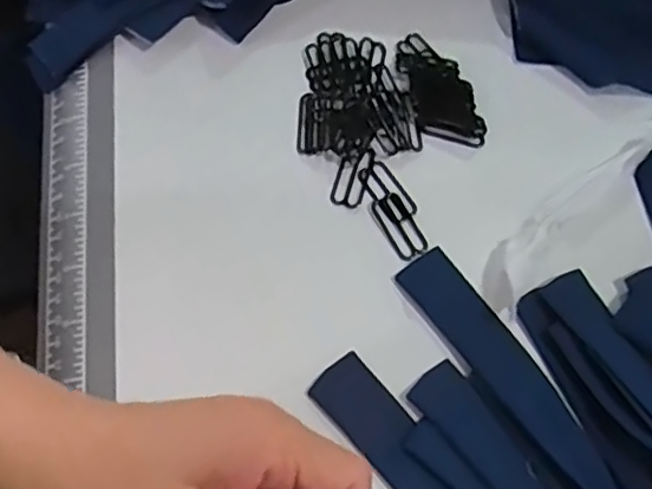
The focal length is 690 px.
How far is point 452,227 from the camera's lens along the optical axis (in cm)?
32.9

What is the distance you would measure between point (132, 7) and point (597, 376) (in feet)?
0.920

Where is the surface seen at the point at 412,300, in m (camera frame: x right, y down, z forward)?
(0.040, 0.026, 0.318)

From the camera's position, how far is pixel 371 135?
340mm

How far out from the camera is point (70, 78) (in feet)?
1.136

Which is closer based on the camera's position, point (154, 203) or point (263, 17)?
point (154, 203)

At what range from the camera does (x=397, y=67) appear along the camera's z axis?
14.02 inches

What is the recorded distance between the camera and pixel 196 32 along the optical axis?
1.167ft

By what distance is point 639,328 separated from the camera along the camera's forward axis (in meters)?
0.311

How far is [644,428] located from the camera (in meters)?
0.293

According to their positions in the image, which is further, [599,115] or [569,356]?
[599,115]

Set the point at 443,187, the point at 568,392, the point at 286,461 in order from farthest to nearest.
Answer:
the point at 443,187, the point at 568,392, the point at 286,461

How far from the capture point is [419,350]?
0.310m

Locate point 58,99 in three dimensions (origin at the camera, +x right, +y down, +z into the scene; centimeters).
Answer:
(-13.5, -7.3, 35.0)

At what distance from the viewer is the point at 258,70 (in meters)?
0.349

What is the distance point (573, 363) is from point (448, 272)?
0.221 ft

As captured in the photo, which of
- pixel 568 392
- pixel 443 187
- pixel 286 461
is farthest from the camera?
pixel 443 187

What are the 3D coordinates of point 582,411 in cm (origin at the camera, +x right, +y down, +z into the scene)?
(11.0, 7.1, 29.6)

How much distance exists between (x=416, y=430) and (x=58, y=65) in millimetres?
244

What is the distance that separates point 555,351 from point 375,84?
15.6 centimetres

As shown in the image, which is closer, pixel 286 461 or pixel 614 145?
pixel 286 461

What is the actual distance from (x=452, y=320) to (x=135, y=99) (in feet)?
0.608

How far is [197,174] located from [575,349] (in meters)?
0.190
